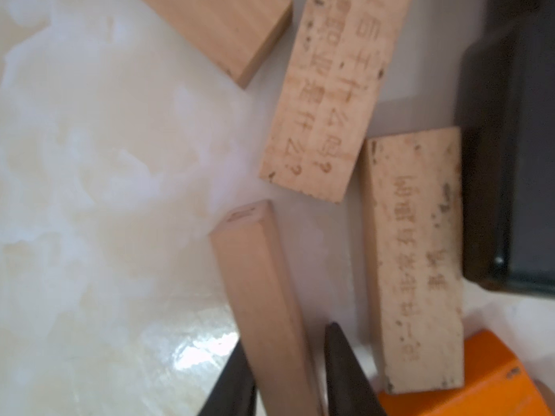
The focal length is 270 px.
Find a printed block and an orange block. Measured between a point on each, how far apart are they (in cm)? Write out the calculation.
Printed block: pixel (411, 259), depth: about 7.7 cm
Orange block: pixel (471, 381), depth: about 8.5 cm
Offset in the image plane: about 4.4 cm
Depth offset = 8.5 - 7.7 = 0.8 cm
Straight-line distance = sqrt(offset in the image plane^2 + depth offset^2) = sqrt(4.4^2 + 0.8^2) = 4.5 cm
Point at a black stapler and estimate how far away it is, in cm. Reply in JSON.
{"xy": [544, 156], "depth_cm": 6.0}
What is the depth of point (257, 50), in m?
0.070
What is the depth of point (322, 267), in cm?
9.2
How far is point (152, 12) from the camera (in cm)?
8.1
